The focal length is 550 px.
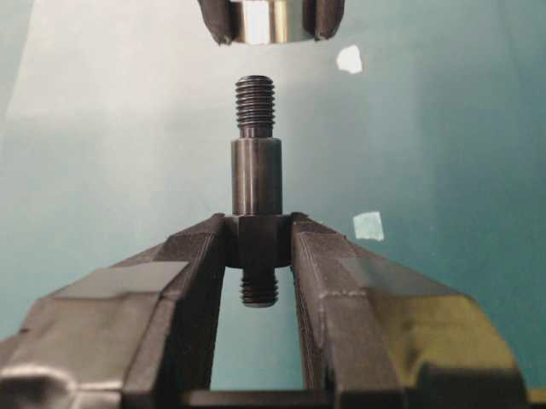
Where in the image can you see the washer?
(263, 20)

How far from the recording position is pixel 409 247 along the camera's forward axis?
227 mm

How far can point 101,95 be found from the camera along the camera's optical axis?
0.282 meters

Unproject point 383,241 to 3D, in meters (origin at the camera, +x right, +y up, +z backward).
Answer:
(0.047, -0.012, -0.230)

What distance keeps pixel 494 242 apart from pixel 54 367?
196mm

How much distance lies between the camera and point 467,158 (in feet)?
0.784

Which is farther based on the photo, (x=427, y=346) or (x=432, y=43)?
(x=432, y=43)

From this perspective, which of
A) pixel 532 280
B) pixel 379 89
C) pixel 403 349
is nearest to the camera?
pixel 403 349

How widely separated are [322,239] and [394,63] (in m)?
0.165

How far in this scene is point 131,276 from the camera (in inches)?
3.60

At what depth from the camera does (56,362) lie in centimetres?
6.6

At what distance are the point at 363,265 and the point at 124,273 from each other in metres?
0.042

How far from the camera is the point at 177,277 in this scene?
0.093 meters

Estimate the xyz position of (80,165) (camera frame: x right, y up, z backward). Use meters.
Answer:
(-0.091, 0.023, -0.267)

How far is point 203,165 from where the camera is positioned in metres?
0.257

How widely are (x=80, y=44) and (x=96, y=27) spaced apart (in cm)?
1.3

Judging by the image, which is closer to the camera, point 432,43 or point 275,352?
point 275,352

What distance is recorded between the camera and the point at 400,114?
25.2 cm
